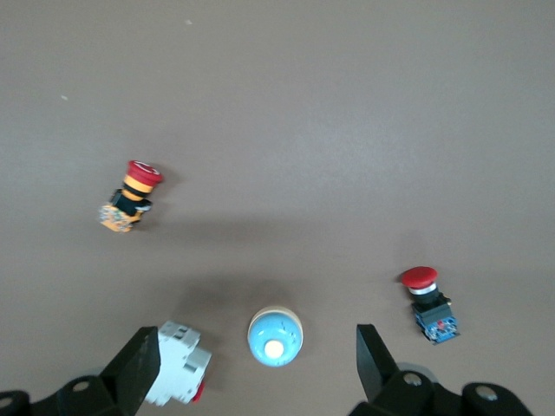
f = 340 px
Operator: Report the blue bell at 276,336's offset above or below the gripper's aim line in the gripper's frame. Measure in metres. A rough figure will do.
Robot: Down 0.10 m.
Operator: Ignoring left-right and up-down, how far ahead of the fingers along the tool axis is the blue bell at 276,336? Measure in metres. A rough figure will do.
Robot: About 0.19 m.
